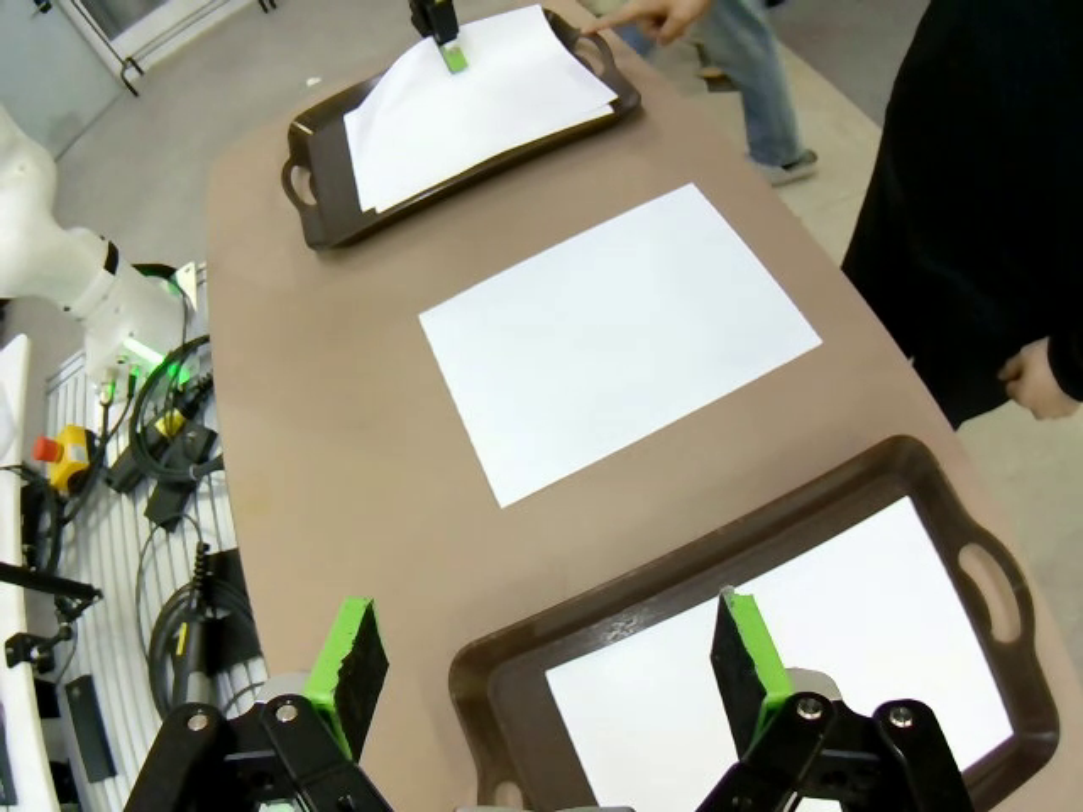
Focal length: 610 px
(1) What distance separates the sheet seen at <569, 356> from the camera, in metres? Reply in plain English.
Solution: From the viewpoint of this photo, the sheet seen at <569, 356> is 0.509 m away.
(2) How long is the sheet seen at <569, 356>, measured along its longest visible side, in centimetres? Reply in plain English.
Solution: The object referred to as the sheet seen at <569, 356> is roughly 29.5 cm long.
